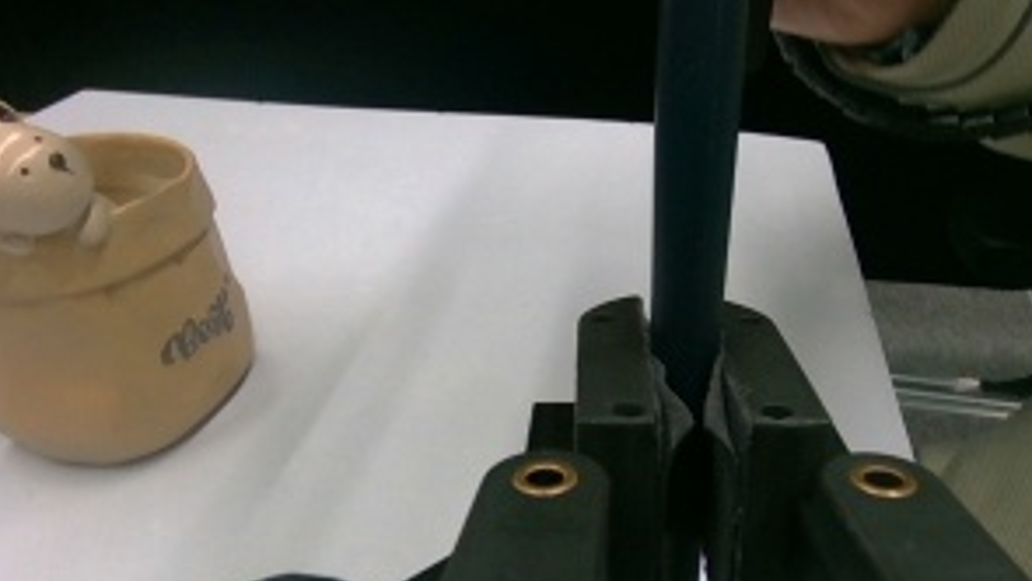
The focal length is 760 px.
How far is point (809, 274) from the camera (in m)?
0.351
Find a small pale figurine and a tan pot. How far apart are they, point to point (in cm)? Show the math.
Small pale figurine: at (19, 197), depth ≈ 18.4 cm
Tan pot: at (103, 337), depth ≈ 21.8 cm
Offset across the image ≈ 3.2 cm
Depth offset = 21.8 - 18.4 = 3.4 cm
Distance = √(offset across the image² + depth offset²) = √(3.2² + 3.4²) = 4.7 cm
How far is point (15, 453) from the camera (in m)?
0.245
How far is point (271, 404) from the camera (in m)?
0.269
